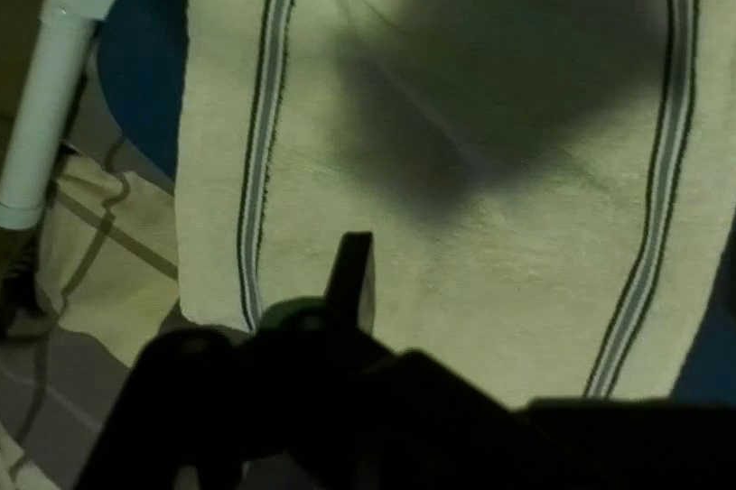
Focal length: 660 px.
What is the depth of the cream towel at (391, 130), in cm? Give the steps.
True span ≈ 29.8 cm
Opposite edges: (185, 76), (732, 221)
Span in the image = sqrt((732 - 185)^2 + (221 - 76)^2) = 566 px
Distance = focal length * true span / span in the image = 660 * 29.8 / 566 = 34.7 cm
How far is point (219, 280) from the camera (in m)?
0.41
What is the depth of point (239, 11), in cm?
34.5
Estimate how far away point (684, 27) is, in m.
0.32
